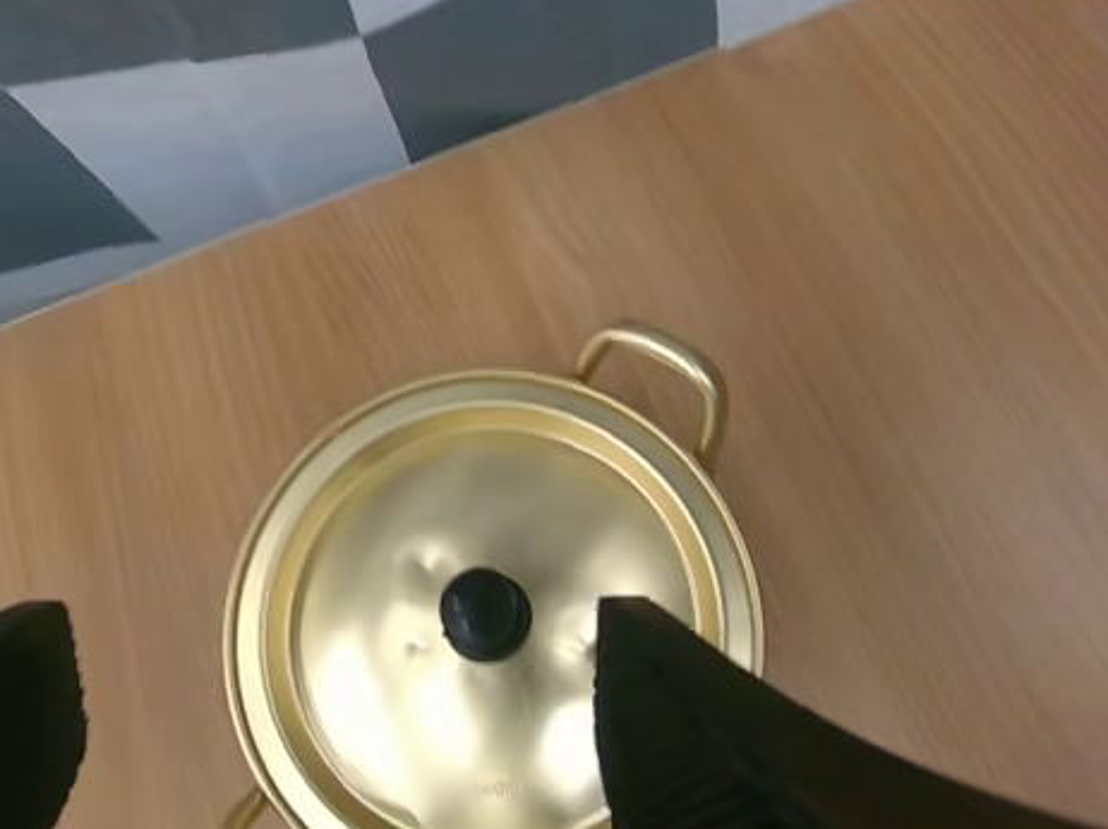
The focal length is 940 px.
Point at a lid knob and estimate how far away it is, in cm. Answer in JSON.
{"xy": [485, 609], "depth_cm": 27.3}
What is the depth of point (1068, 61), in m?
0.403
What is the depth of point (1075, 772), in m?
0.311
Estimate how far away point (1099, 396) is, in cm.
35.2
